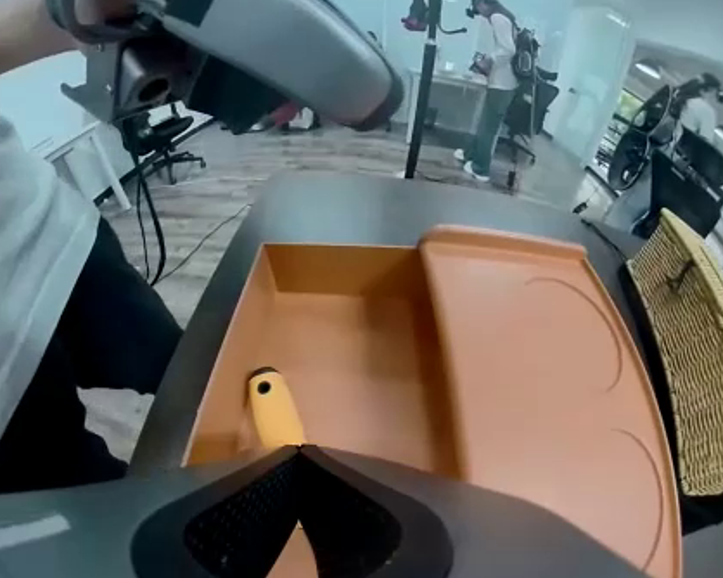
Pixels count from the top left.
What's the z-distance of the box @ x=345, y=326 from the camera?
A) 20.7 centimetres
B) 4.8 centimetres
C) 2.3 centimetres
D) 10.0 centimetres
A
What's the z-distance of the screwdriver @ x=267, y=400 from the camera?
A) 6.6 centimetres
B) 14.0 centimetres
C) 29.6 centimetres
B
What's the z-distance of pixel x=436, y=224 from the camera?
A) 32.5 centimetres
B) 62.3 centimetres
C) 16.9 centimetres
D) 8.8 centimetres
A
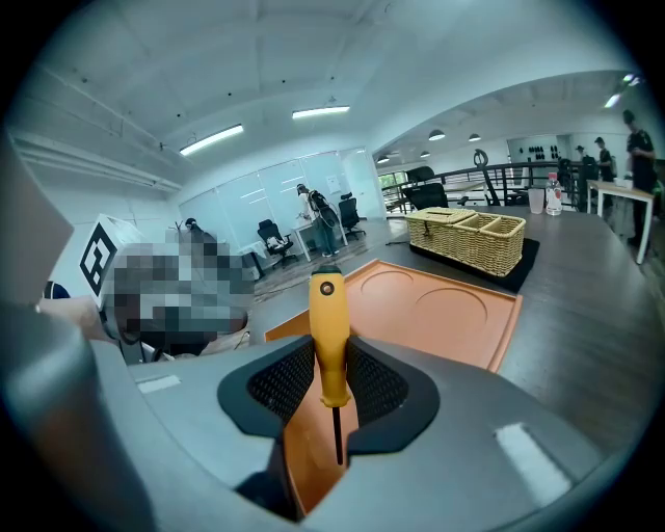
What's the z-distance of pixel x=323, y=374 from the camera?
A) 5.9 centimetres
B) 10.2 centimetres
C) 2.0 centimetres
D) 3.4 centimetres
B
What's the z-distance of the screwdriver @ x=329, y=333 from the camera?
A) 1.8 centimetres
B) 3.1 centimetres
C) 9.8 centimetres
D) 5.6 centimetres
C
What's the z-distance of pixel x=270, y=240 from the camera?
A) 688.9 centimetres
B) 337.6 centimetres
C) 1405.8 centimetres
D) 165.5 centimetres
B
